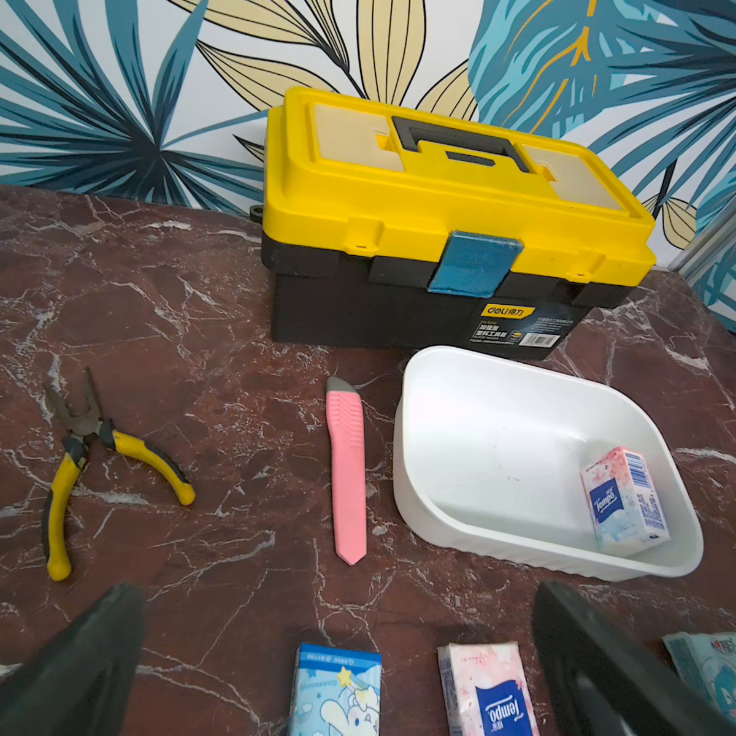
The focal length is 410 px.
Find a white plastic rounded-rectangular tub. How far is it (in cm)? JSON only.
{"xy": [503, 427], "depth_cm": 42.1}
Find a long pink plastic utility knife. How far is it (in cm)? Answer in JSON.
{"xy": [344, 405], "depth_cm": 38.5}
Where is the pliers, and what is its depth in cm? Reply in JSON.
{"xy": [86, 425], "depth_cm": 32.5}
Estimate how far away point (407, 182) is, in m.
0.314
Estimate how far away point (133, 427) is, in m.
0.344
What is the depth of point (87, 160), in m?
0.506
